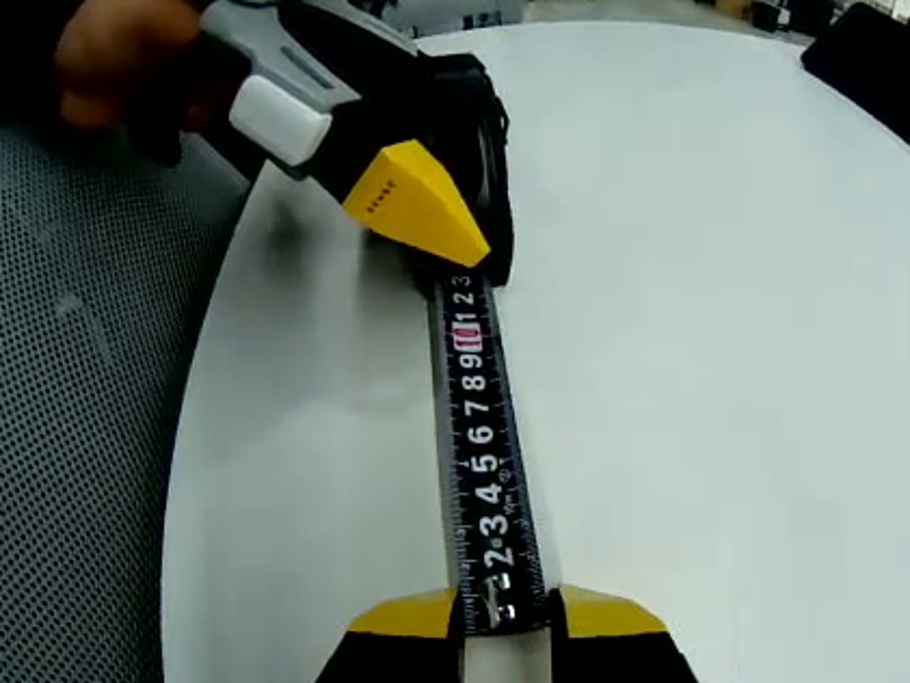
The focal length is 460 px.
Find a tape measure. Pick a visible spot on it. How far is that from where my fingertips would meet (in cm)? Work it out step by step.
Where the fingertips would meet: pixel (507, 585), depth ≈ 12.5 cm
Tape measure: pixel (487, 513), depth ≈ 12.7 cm
Forward = object depth − fingertip depth = 12.7 − 12.5 = 0.2 cm
Right of the fingertips ≈ -0.6 cm
Down from the fingertips ≈ -2.3 cm
Total distance = √(forward² + right² + down²) = √(0.2² + (-0.6)² + (-2.3)²) = 2.4 cm
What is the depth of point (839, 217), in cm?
20.5
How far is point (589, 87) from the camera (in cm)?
30.0
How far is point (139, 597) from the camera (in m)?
0.138
